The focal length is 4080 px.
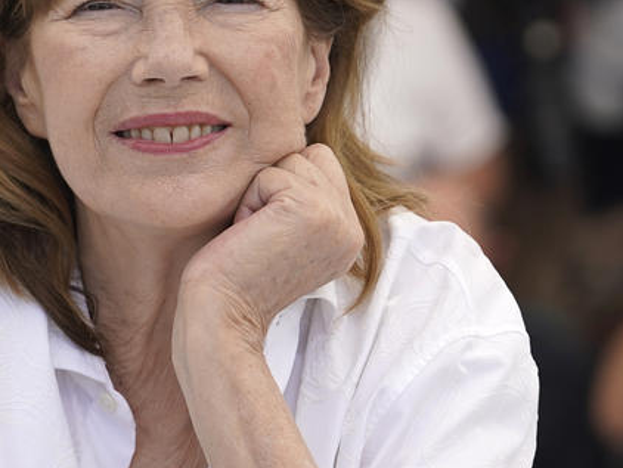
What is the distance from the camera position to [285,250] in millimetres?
3870

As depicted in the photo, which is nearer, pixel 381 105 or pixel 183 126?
pixel 183 126

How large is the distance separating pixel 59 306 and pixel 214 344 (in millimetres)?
368

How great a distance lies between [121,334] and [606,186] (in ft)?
14.1

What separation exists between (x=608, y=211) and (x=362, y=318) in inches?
162

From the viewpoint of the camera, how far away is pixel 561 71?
837 cm

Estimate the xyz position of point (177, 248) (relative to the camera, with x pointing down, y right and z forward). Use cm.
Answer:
(2, -14, 420)

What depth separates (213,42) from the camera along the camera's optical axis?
12.8 feet

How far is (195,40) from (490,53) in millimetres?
4672

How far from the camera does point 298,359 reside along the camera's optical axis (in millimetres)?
4066

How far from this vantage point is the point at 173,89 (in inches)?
154

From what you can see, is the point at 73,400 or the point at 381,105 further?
the point at 381,105

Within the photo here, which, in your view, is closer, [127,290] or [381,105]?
[127,290]

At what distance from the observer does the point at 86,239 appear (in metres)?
4.28

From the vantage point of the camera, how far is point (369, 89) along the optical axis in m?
4.70

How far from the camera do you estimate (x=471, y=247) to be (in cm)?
416

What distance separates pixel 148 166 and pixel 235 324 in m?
0.21

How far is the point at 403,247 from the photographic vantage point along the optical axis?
4149 millimetres

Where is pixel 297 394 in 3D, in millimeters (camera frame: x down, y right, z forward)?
(159, -14, 4023)

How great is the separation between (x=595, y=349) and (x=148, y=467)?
394 centimetres

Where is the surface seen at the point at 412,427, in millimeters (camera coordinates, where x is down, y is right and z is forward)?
(183, 95, 3847)
